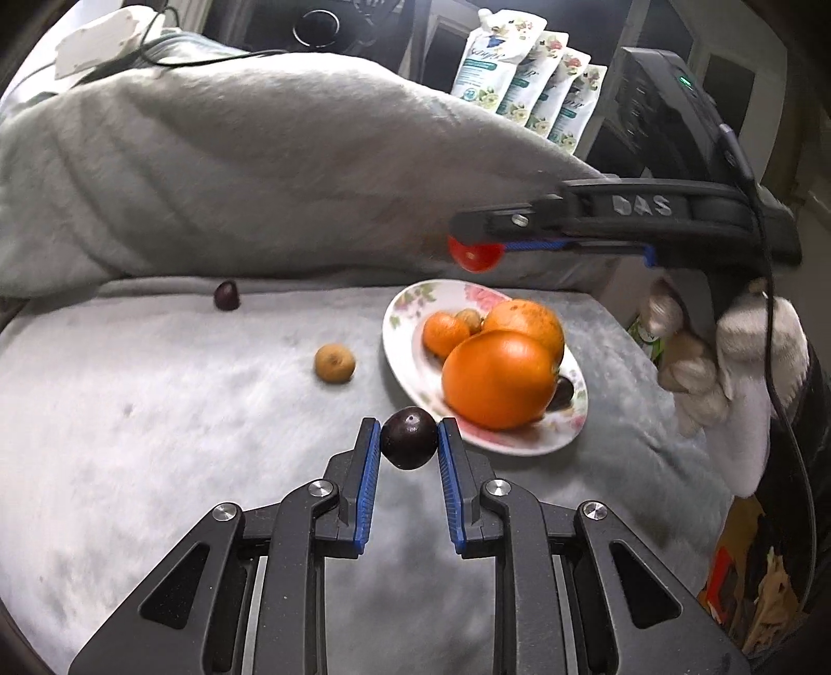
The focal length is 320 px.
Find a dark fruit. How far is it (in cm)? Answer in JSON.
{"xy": [411, 432], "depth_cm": 11.6}
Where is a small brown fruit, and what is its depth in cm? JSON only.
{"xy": [333, 359], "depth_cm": 20.4}
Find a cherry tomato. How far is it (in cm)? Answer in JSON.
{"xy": [483, 256], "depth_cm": 16.7}
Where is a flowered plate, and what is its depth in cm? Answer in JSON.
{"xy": [416, 371], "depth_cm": 22.1}
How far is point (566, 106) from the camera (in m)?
0.409
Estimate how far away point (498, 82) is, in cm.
33.9
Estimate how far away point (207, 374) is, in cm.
18.4
